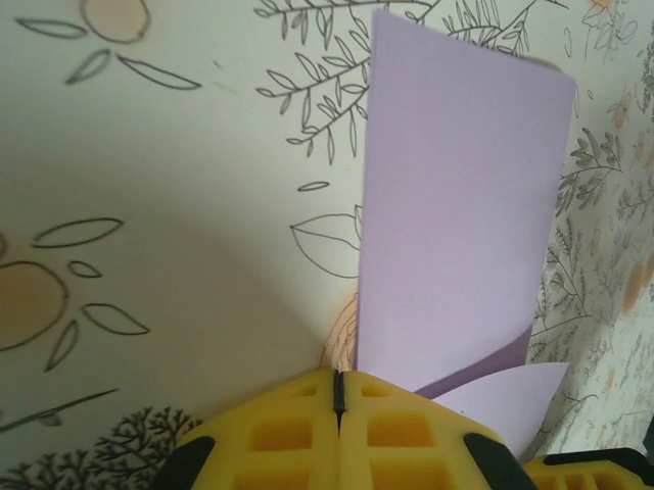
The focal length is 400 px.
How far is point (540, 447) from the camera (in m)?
0.21
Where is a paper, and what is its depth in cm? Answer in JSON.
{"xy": [466, 142], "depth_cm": 11.3}
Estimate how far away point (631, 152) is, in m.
0.21
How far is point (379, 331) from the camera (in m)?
0.10
